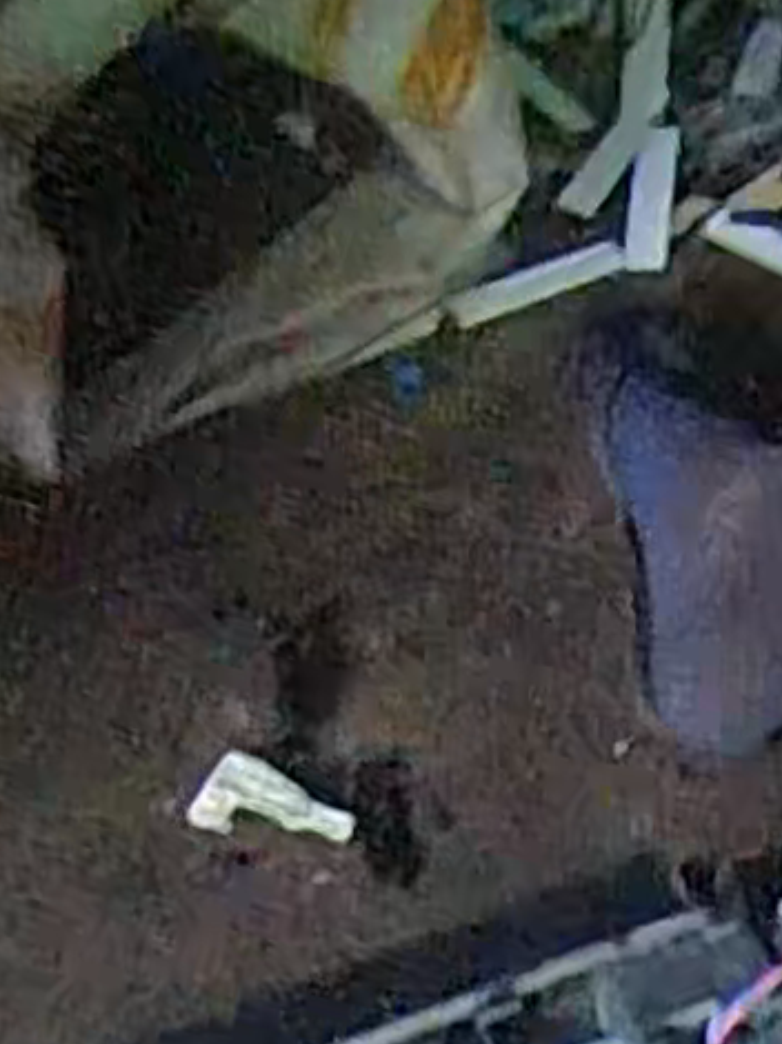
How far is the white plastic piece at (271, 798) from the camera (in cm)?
76.5
